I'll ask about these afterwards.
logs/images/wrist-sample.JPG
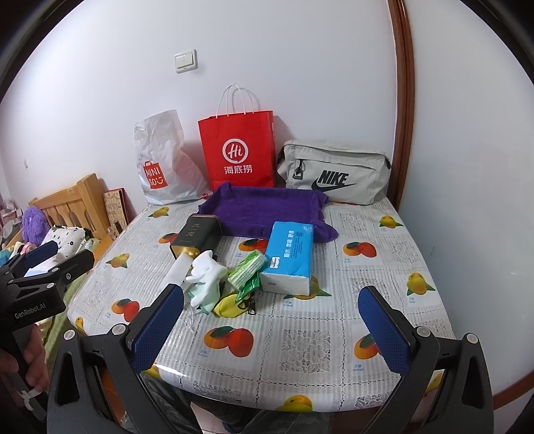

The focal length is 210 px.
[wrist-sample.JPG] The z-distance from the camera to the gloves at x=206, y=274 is 33.7 cm.
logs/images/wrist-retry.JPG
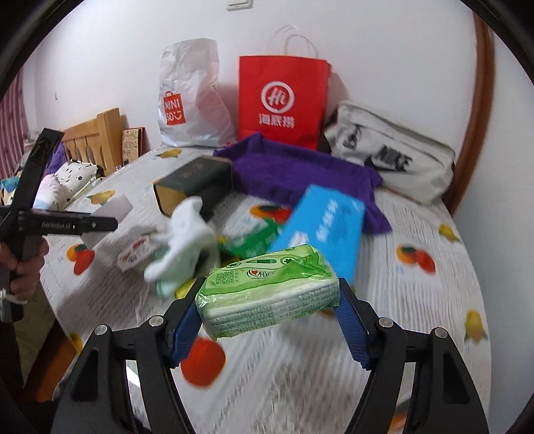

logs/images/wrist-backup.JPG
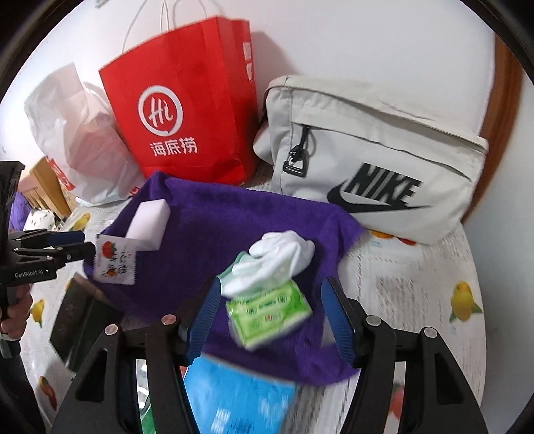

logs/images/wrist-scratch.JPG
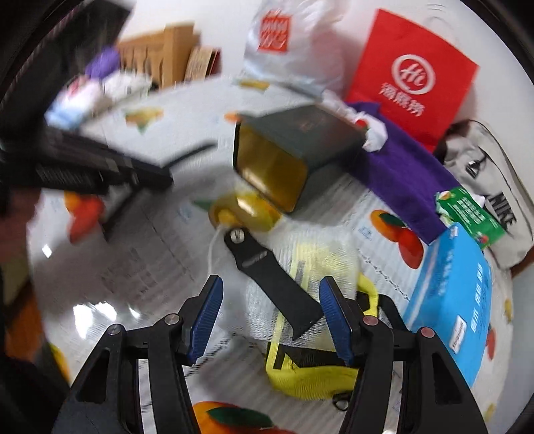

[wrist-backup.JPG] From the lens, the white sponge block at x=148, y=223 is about 26.1 cm away.
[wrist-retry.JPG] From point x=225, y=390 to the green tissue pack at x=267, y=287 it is 12.7 cm.
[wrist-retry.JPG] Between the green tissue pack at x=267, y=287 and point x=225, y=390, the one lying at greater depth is point x=225, y=390.
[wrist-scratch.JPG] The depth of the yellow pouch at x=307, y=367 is 9.7 cm.
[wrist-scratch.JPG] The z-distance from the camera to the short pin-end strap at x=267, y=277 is 13.4 cm.
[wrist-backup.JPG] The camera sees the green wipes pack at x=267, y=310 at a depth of 18.1 cm.
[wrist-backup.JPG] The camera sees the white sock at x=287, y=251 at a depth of 17.8 cm.
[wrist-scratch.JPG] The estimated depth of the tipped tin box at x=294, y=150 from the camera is 14.0 cm.
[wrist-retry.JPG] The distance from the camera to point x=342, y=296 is 9.7 cm.
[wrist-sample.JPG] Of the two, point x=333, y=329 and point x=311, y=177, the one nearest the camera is point x=333, y=329.
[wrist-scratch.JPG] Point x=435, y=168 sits 29.2 cm from the camera.
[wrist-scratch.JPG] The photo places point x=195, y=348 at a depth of 6.4 cm.
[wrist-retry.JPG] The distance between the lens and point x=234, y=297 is 9.6 cm.
